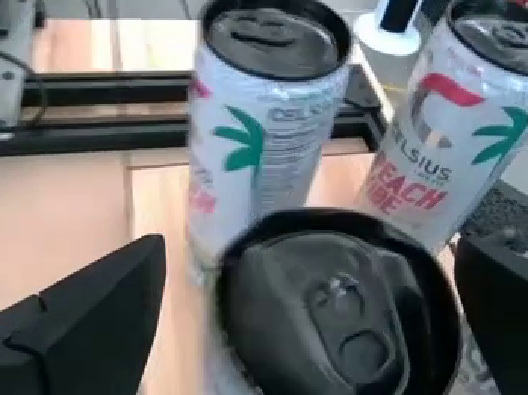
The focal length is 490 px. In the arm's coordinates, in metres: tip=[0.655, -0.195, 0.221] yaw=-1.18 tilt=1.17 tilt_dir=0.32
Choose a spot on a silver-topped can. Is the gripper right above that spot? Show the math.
Silver-topped can: at (338, 323)
Where the gripper would land: (316, 257)
Offset right in the picture ≈ 0.003 m
Offset up in the picture ≈ -0.017 m
Picture right, in the arm's axes = (cos(yaw), sin(yaw)) = (cos(-1.18), sin(-1.18)) = (0.381, -0.925)
Picture up, in the arm's axes = (-sin(yaw), cos(yaw)) = (0.925, 0.381)
Move = offset right × picture right + offset up × picture up = 0.003 × (0.381, -0.925) + (-0.017) × (0.925, 0.381) = (-0.015, -0.009) m
New position = tip + move = (0.655, -0.195) + (-0.015, -0.009) = (0.640, -0.204) m
Length of the move = √((-0.015)² + (-0.009)²) = 0.017 m
Lined up (within 0.02 m)? 0.017 < 0.02, so yes
